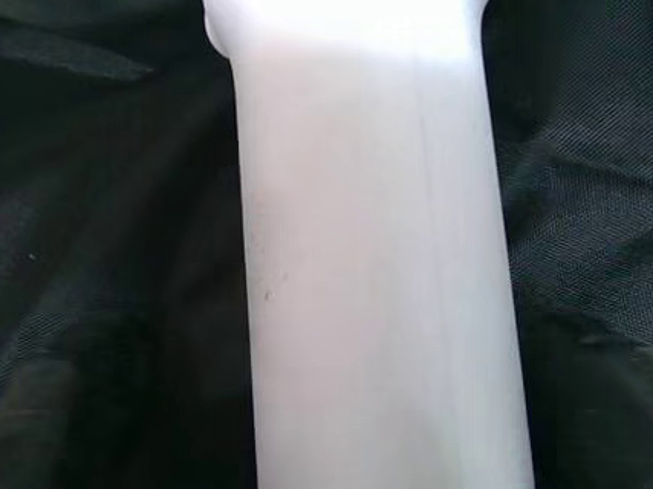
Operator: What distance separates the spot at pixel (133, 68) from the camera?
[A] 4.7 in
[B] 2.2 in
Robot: A
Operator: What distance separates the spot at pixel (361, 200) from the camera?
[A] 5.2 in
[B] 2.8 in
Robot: B
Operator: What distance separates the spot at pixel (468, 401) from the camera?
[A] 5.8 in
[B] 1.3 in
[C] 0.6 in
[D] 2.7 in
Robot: D
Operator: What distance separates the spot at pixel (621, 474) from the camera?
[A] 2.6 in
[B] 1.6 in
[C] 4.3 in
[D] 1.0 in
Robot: A
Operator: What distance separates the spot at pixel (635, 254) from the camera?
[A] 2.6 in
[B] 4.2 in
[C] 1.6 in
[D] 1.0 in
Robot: B
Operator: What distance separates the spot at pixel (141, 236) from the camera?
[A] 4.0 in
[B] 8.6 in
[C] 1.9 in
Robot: A
